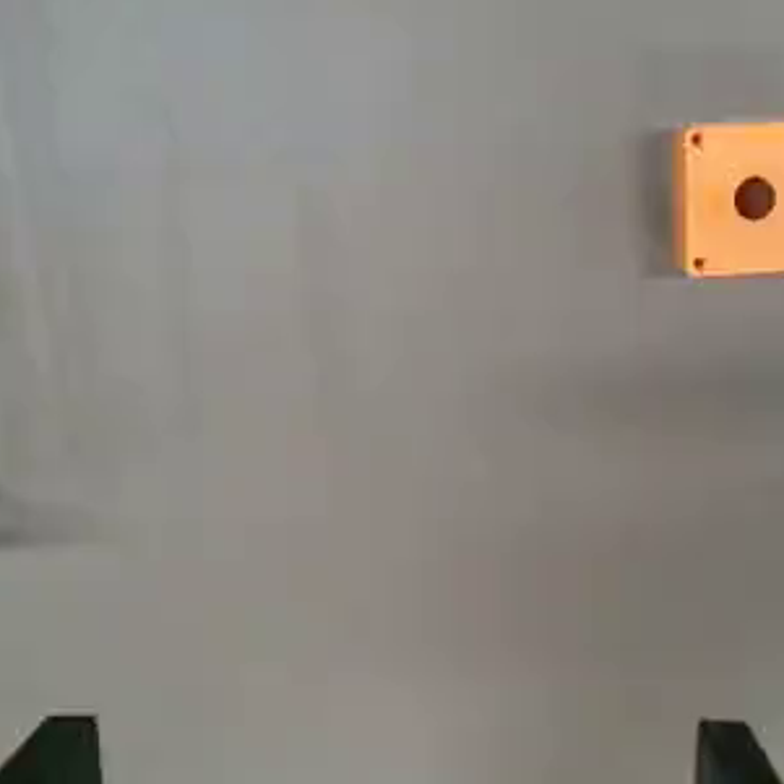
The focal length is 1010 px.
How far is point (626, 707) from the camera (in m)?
0.63
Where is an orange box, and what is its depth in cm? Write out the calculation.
Position in the image: (746, 178)
Edge pixels: (751, 123), (751, 274)
Size in the image = 274 − 123 = 151 px
Real size ≈ 7.7 cm
Depth = focal length × real size / size in the image = 1010 × 7.7 / 151 = 51.5 cm
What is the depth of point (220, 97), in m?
0.54
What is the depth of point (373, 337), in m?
0.57
